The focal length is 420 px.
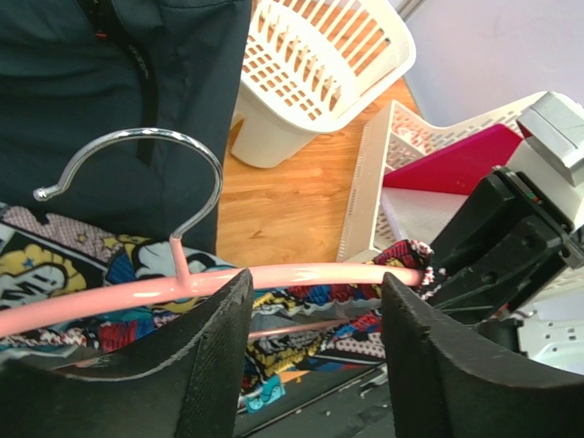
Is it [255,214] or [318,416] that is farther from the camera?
[255,214]

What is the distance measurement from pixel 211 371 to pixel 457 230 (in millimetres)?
217

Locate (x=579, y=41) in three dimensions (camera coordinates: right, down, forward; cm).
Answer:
(53.4, -32.9, 74.7)

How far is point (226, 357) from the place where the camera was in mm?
105

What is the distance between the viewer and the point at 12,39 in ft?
0.793

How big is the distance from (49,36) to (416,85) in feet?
3.137

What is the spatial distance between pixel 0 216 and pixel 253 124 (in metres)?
0.297

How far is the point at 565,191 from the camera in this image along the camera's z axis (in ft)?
0.746

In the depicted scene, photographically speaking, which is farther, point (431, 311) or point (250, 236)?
point (250, 236)

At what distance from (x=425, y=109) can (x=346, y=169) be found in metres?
0.398

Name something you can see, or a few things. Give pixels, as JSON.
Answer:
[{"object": "metal hook", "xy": [148, 133]}]

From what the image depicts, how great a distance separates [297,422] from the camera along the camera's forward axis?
53.1 cm

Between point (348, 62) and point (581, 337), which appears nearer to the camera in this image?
point (581, 337)

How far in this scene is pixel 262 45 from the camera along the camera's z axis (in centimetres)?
77.6

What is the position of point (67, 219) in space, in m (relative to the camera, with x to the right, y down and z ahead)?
(-0.209, 0.001, 0.404)

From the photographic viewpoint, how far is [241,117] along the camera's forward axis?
0.572m

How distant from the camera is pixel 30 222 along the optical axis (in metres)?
0.397

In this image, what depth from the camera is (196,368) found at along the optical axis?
7.9 centimetres
